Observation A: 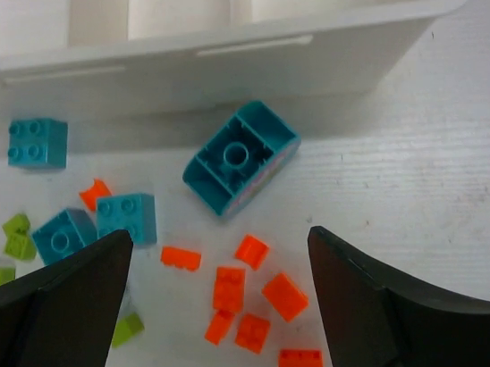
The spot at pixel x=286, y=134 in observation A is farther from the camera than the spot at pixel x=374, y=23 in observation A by 6.1cm.
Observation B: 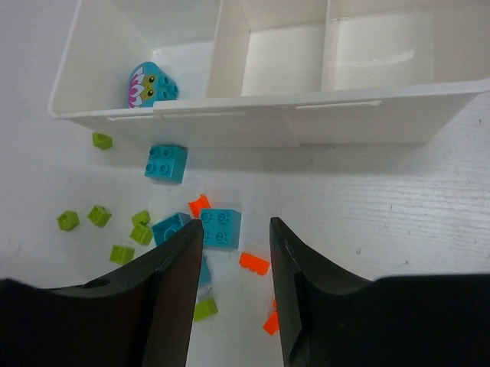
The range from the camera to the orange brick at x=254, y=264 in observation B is 24.6cm.
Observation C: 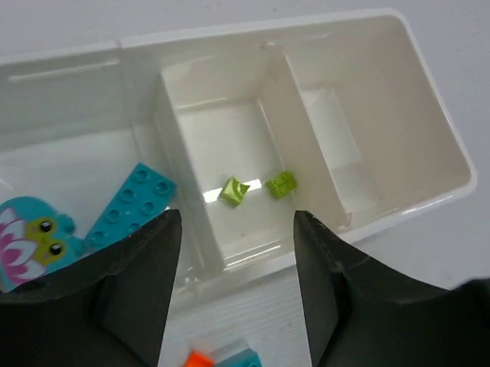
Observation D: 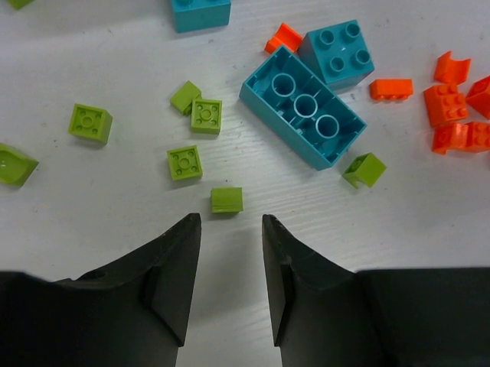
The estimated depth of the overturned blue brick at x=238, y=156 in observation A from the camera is 18.4cm.
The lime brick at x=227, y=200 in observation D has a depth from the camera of 15.6cm.
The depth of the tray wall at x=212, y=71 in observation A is 16.9cm.
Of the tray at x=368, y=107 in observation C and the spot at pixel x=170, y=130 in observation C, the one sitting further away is the tray at x=368, y=107 in observation C.
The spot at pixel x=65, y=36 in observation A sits 17.4cm from the camera.
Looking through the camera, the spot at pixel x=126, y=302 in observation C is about 8.7cm away.
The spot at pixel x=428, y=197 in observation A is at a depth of 20.1cm.
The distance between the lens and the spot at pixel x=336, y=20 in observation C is 24.3cm.
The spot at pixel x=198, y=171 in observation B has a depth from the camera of 29.4cm.
